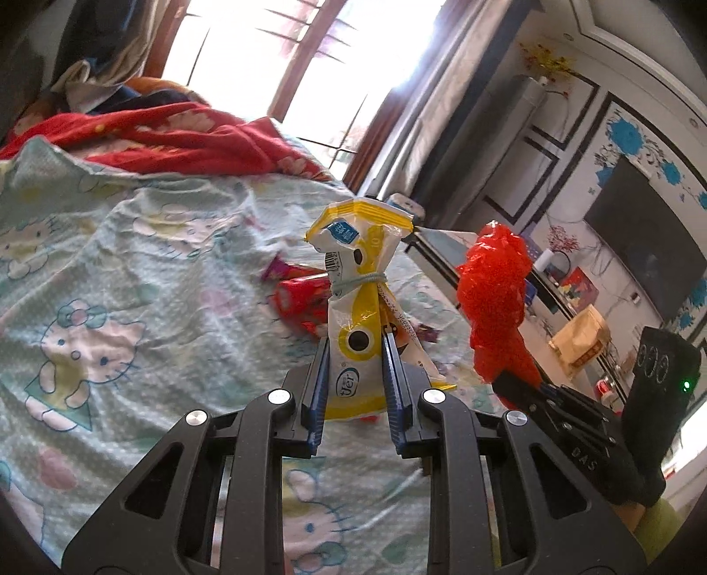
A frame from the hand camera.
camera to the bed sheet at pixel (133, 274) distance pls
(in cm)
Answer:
18.4 centimeters
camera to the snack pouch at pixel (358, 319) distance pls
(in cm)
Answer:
11.8 centimeters
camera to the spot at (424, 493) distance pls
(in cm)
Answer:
16.6 centimeters
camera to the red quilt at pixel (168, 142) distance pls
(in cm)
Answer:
32.0 centimeters
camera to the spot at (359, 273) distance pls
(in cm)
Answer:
12.8 centimeters
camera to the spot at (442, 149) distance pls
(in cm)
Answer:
192.8 centimeters
